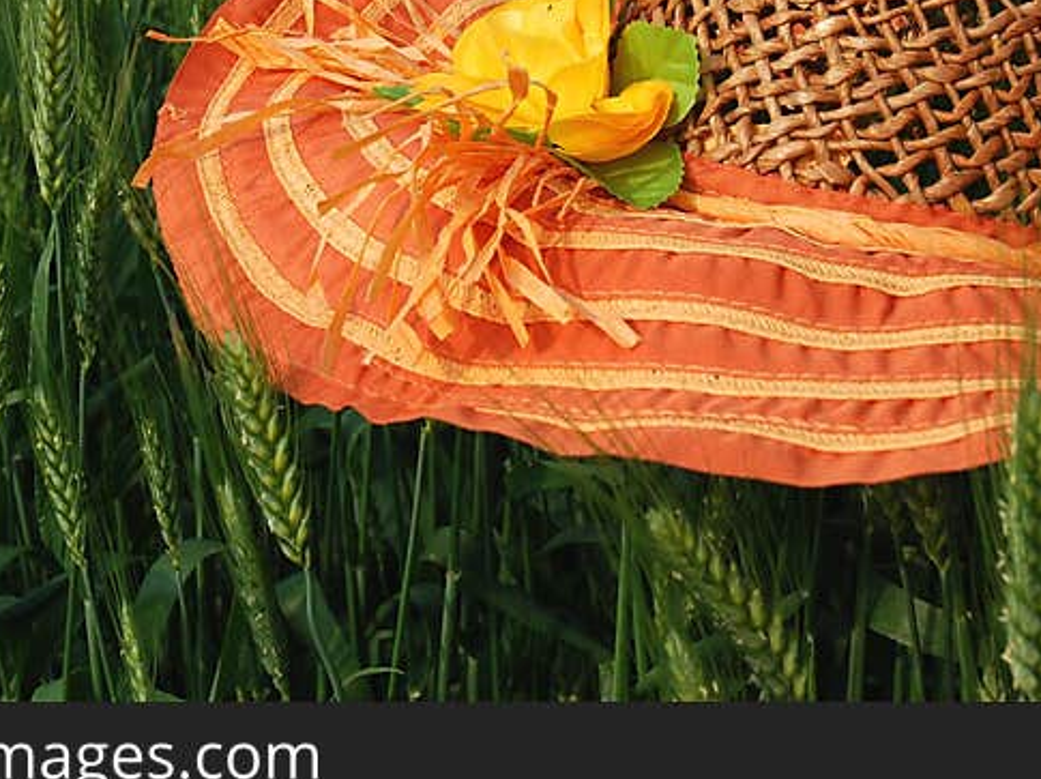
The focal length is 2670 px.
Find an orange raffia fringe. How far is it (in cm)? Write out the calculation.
Position in the image: (443, 174)
Opposite edges: (224, 20), (623, 346)
Apparent size = √((623 − 224)² + (346 − 20)²) = 515 px
Real size ≈ 17.1 cm
Distance from the camera = focal length × real size ÷ apparent size = 2670 × 17.1 ÷ 515 = 88.7 cm
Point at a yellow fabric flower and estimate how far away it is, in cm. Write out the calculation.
Position in the image: (552, 76)
Opposite edges: (458, 39), (666, 119)
Apparent size = √((666 − 458)² + (119 − 39)²) = 223 px
Real size ≈ 7.5 cm
Distance from the camera = focal length × real size ÷ apparent size = 2670 × 7.5 ÷ 223 = 89.8 cm
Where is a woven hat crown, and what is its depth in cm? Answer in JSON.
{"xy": [926, 18], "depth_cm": 87.4}
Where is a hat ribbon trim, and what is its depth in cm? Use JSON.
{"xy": [913, 232], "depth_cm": 86.8}
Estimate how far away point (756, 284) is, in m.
0.84
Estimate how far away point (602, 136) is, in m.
0.89
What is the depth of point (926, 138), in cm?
87.2
